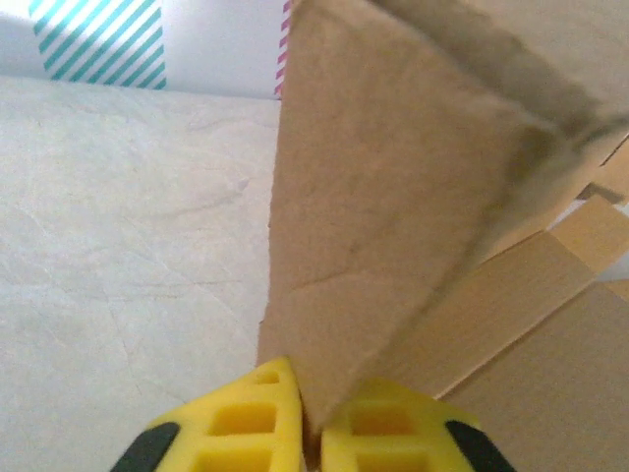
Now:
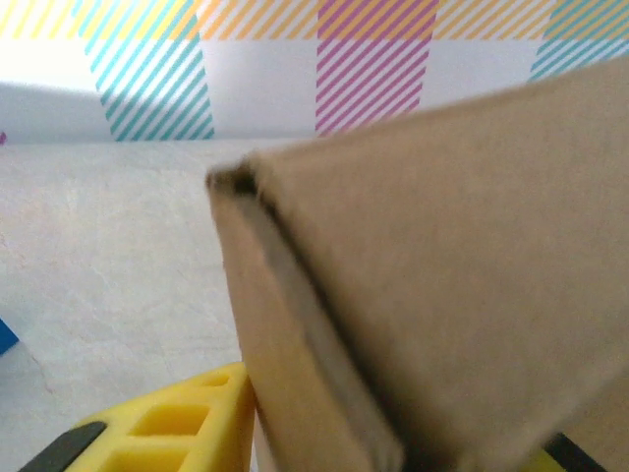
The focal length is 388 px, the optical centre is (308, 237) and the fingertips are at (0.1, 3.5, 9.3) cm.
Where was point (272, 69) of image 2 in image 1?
[235, 21]
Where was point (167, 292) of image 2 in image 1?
[112, 238]
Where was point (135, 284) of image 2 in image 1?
[73, 228]
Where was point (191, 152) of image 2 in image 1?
[138, 101]
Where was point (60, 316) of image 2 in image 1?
out of view
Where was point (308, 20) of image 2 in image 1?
out of view
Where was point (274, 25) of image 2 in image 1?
out of view
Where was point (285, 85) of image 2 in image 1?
[248, 40]
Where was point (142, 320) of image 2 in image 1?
[82, 264]
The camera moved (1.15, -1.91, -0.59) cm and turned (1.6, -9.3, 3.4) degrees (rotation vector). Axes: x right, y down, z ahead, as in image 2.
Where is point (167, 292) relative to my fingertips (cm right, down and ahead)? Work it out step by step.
In image 1: (112, 238)
Lens distortion: small
With the camera's turn undone = (112, 238) rotated by (-1.6, 9.3, -3.4) degrees = (186, 258)
Disparity in y = 258 - 292 = -34 px
Pixels from centre = 258 - 237 = 21 px
Depth = (focal length * move down - pixels from centre * move ahead) / disparity = (388 * (-1.91) - 21 * (-0.59)) / (-34) = (-741.08 - (-12.39)) / (-34) = -728.69 / (-34) = 21.4 cm
Right of the camera = (x - centre x) * depth / focal length = (167 - 308) * 21.4 / 388 = -7.8 cm
Down from the camera = (y - centre y) * depth / focal length = (292 - 237) * 21.4 / 388 = 3.0 cm
Offset = (right, down, depth) - fingertips = (-7.8, 3.0, 21.4) - (0.1, 3.5, 9.3) = (-7.9, -0.5, 12.1) cm
Between the fingers? no
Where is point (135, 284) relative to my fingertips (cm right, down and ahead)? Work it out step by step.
In image 1: (73, 228)
Lens distortion: small
With the camera's turn undone = (73, 228) rotated by (-1.6, 9.3, -3.4) degrees = (152, 250)
Disparity in y = 250 - 284 = -34 px
Pixels from centre = 250 - 237 = 13 px
Depth = (focal length * move down - pixels from centre * move ahead) / disparity = (388 * (-1.91) - 13 * (-0.59)) / (-34) = (-741.08 - (-7.67)) / (-34) = -733.41 / (-34) = 21.6 cm
Right of the camera ~ -9.8 cm
Down from the camera ~ 2.7 cm
Offset = (right, down, depth) - fingertips = (-9.8, 2.7, 21.6) - (0.1, 3.5, 9.3) = (-9.9, -0.8, 12.3) cm
Between the fingers? no
